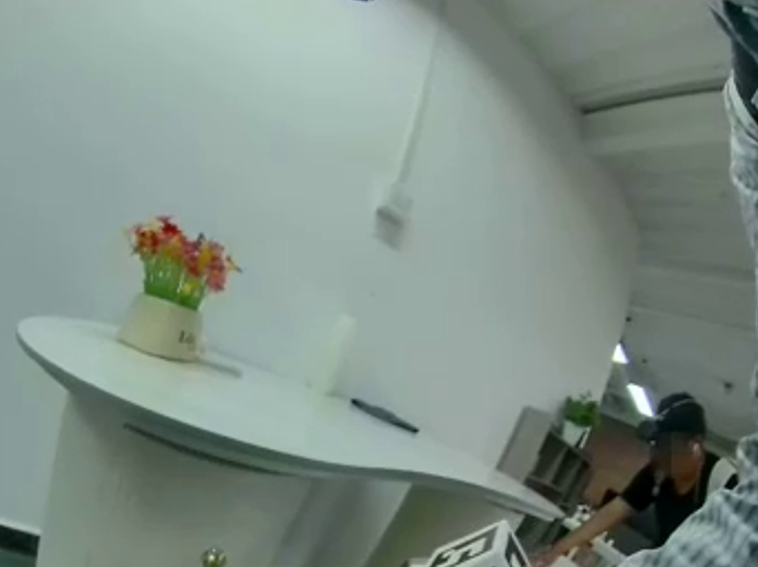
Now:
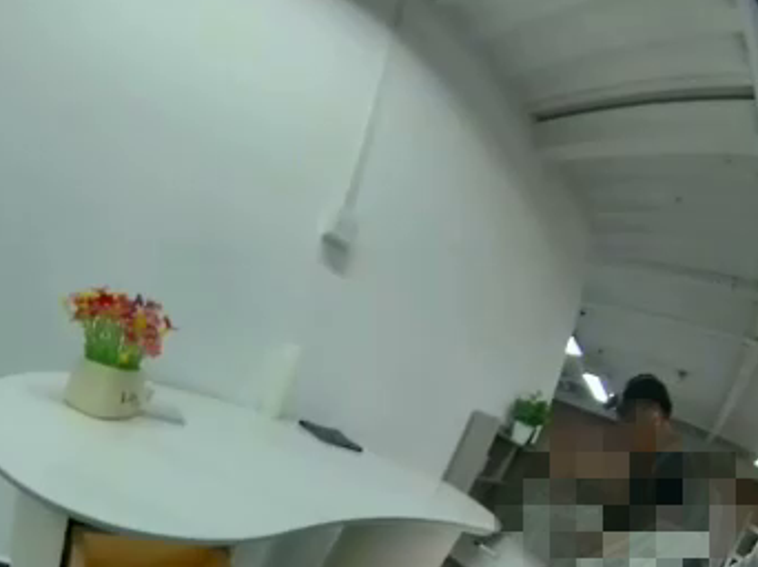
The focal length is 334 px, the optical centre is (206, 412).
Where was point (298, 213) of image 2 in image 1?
[352, 185]
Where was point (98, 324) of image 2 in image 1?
[158, 261]
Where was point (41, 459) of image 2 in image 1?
[97, 368]
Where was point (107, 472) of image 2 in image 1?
[171, 390]
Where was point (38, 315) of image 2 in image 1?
[88, 274]
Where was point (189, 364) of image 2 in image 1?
[240, 333]
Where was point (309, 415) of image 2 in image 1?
[361, 394]
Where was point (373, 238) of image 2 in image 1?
[427, 215]
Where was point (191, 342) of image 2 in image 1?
[247, 305]
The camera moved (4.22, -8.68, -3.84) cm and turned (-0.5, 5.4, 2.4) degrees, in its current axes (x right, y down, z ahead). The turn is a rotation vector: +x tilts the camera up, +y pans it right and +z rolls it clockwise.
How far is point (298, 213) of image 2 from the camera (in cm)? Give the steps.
In image 1: (352, 185)
Lens distortion: too large to triangulate
Depth ≈ 83.2 cm
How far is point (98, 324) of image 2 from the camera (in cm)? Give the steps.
In image 1: (158, 261)
Lens distortion: too large to triangulate
Depth ≈ 46.1 cm
